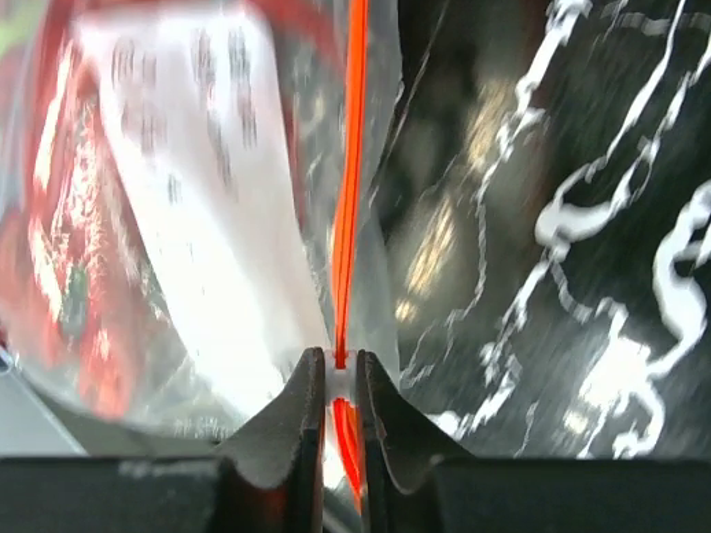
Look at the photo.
What's the 3D distance the spot at (659,366) to the spot at (395,140)?
approximately 12.9 centimetres
Which has more distance from the camera: the spot at (395,140) or the spot at (659,366)?
the spot at (395,140)
Find the real distance, not the image one, between the spot at (504,392) and the spot at (221,480).
approximately 19.5 centimetres
Does the spot at (504,392) sit beyond the 10 centimetres mark from the camera?
yes
Which has the larger distance to the camera, the spot at (632,407) or the spot at (221,480)?
the spot at (632,407)
Between the spot at (699,389) and the spot at (632,407), how far is it?
approximately 2.2 centimetres
Say whether the spot at (433,392) sits closer to the lens than the spot at (699,389) does.
no
